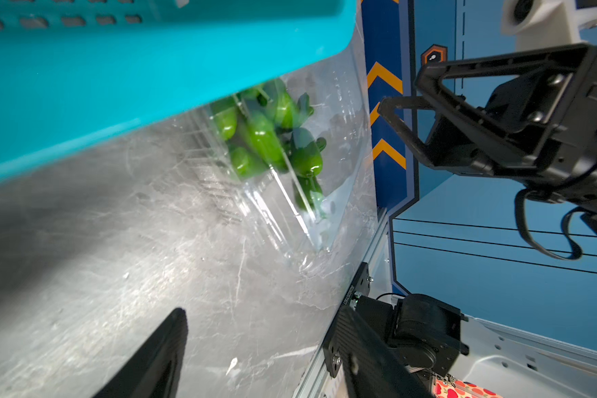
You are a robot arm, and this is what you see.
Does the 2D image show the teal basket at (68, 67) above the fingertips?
yes

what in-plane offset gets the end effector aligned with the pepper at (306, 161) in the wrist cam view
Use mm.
right by 32 millimeters, up by 27 millimeters

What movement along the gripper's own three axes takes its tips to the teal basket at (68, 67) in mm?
left by 37 millimeters, up by 88 millimeters, back by 14 millimeters

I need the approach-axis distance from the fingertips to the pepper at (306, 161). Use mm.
104 millimeters

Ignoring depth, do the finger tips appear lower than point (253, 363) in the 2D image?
no

